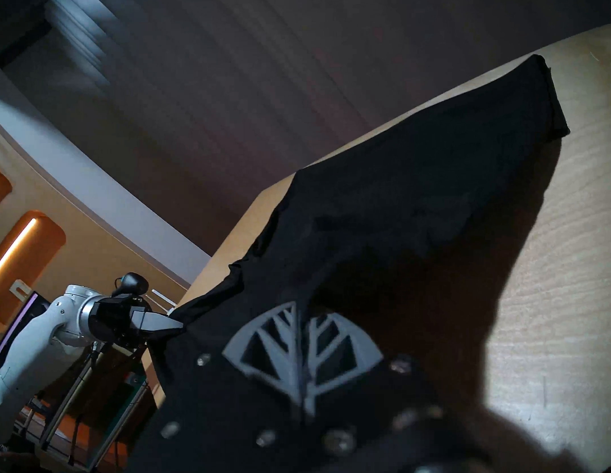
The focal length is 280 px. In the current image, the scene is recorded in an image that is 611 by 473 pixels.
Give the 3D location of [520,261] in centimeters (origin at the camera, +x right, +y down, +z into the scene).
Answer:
(14.2, 1.7, 16.7)

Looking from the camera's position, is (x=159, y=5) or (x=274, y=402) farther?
(x=159, y=5)

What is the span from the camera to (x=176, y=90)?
155.7 centimetres

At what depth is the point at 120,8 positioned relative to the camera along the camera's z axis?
1.191 m

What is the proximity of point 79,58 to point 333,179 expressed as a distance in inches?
102.74

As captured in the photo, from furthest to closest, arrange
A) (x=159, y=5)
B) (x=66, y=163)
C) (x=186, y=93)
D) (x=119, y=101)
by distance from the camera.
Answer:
(x=119, y=101) → (x=186, y=93) → (x=66, y=163) → (x=159, y=5)

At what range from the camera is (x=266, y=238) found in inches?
20.33

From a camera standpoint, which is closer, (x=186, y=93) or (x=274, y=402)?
(x=274, y=402)

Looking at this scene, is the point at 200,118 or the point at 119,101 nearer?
the point at 200,118

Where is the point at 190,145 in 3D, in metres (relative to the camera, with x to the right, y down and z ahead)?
(-0.863, -0.681, 1.992)

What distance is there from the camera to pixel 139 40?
1347mm

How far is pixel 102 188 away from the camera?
1.397 meters

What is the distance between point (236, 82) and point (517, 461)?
1.542 meters

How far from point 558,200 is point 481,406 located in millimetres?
149

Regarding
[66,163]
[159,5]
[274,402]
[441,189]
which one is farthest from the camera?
[66,163]

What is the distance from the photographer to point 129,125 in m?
2.162

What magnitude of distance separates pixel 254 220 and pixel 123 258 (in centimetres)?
155.2

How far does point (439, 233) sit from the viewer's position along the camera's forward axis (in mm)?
178

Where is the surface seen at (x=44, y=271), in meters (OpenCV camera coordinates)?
(-1.747, 0.247, 1.573)

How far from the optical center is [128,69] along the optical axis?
1600mm

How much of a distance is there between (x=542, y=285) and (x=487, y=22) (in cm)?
91.5

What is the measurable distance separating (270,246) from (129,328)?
0.256m

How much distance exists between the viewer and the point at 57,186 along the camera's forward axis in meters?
1.286
